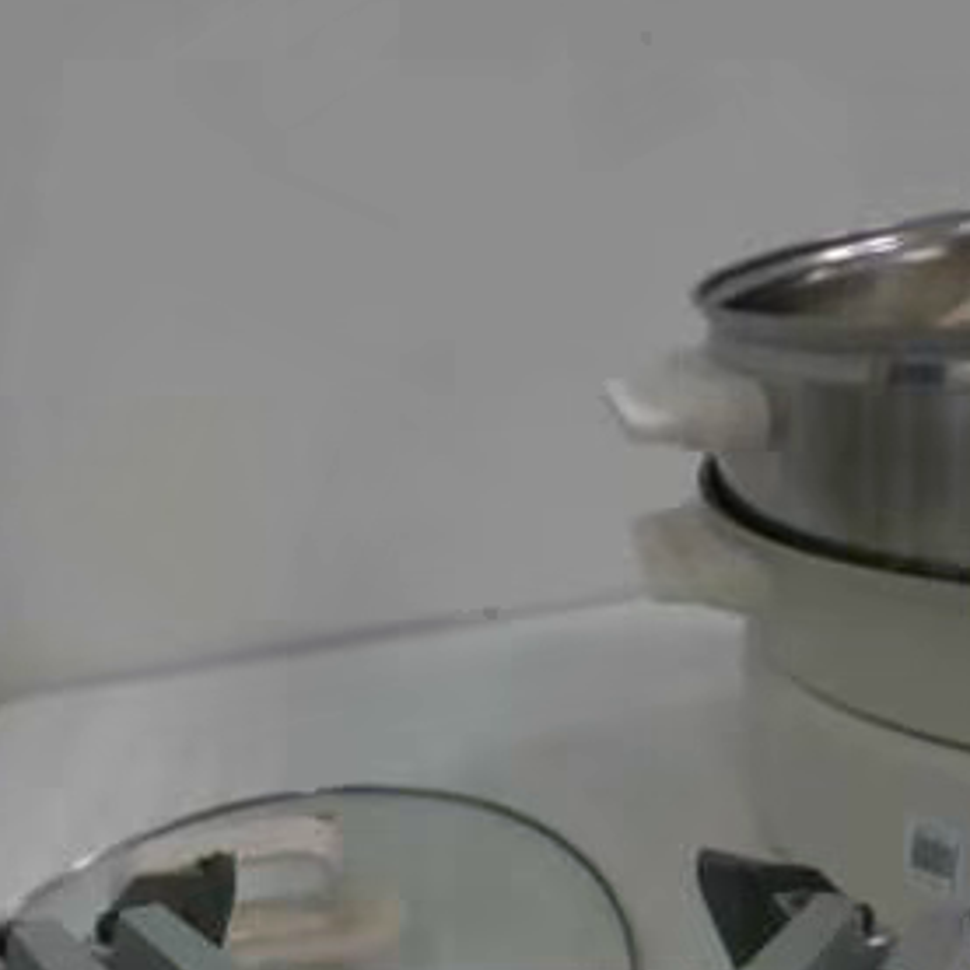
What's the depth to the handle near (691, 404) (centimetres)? ~37.3 centimetres.
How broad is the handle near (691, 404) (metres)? ~0.057 metres.
